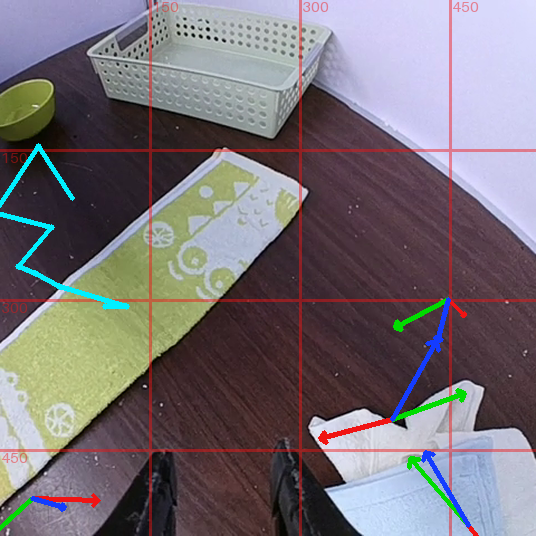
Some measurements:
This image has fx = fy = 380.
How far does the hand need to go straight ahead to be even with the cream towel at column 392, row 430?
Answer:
Approximately 0.120 m
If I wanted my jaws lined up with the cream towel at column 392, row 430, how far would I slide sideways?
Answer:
Right 0.134 m
